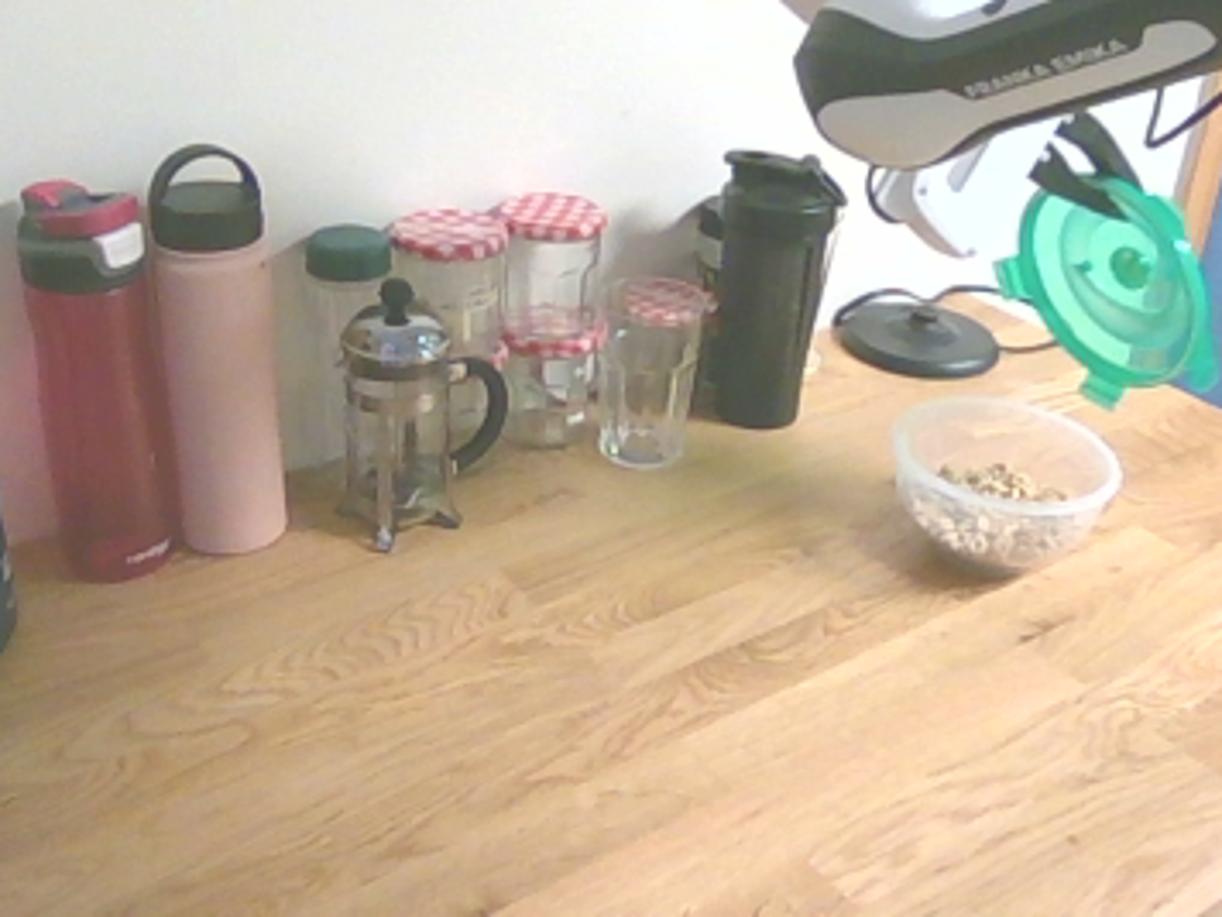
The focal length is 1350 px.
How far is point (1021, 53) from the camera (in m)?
0.563
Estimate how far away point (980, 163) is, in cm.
81.6
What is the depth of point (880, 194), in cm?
81.1
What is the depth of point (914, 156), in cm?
65.5
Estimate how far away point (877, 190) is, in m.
0.809
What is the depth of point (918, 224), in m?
0.817
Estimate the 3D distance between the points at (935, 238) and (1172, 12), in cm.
31.7
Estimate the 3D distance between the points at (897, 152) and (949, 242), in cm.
18.4
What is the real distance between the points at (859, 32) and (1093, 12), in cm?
12.8
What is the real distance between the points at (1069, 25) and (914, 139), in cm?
11.2
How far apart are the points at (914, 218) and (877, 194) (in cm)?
2.7
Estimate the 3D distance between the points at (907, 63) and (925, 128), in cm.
3.7
